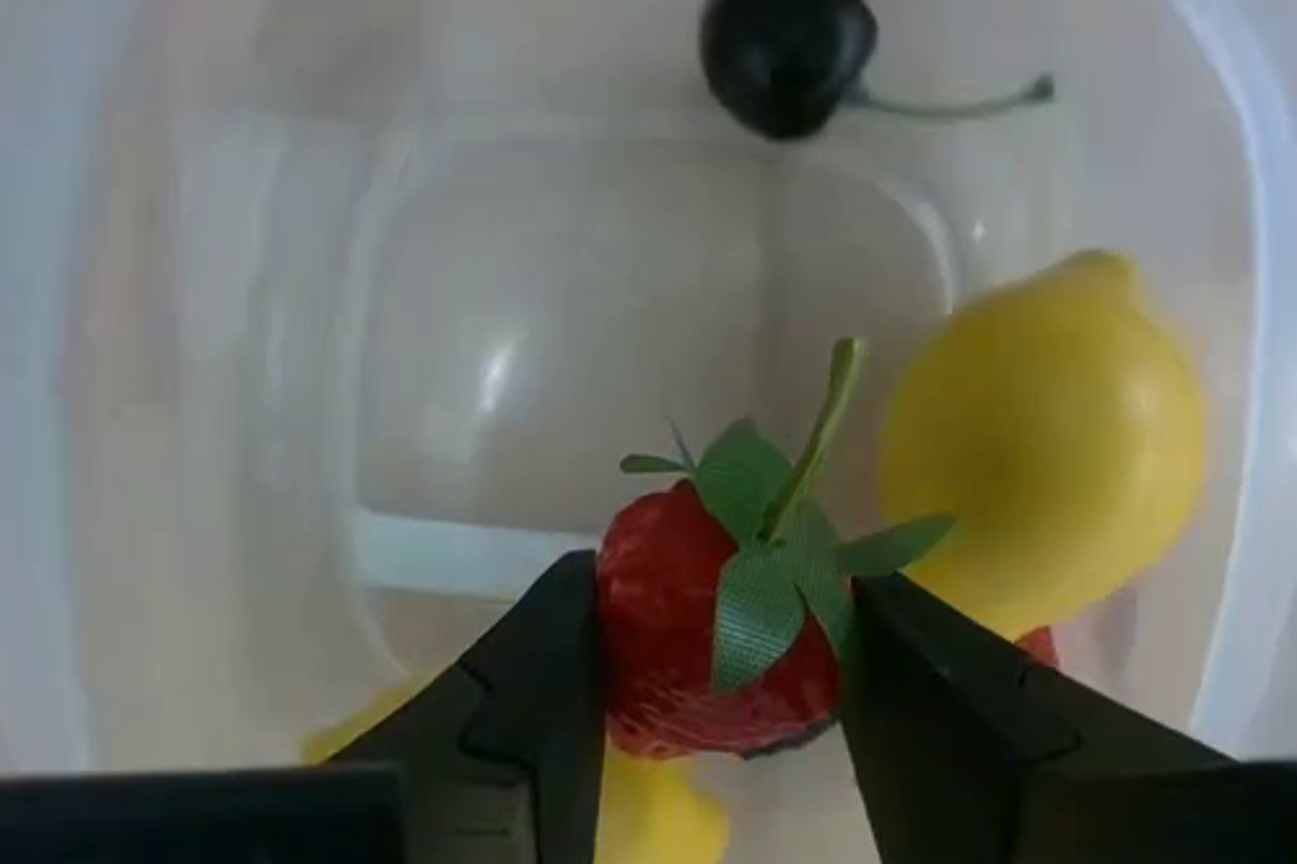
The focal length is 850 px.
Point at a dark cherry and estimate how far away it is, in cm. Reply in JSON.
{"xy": [789, 48], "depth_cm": 12.5}
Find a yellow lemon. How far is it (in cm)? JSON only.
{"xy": [1051, 450], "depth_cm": 11.5}
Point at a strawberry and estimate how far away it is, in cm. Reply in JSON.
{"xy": [701, 634], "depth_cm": 9.1}
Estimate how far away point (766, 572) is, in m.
0.092
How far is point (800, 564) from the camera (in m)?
0.094
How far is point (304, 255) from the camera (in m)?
0.142
